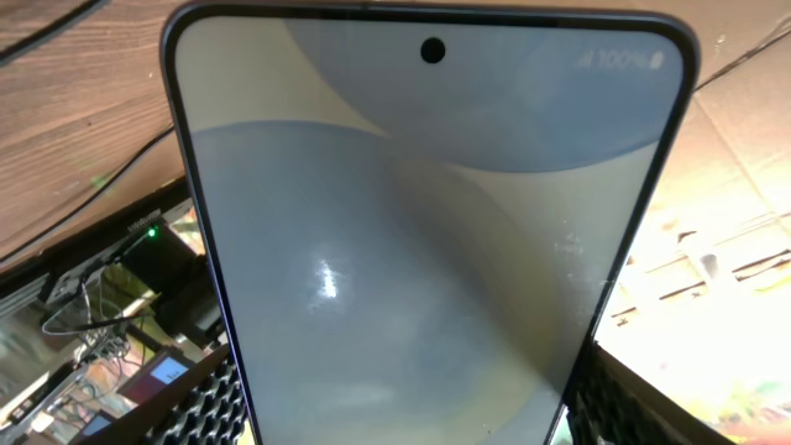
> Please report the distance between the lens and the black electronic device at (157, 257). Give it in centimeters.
In this image, the depth of the black electronic device at (157, 257) is roughly 43.3 cm.
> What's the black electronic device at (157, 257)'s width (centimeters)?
The physical width of the black electronic device at (157, 257) comes out to 7.1 cm.
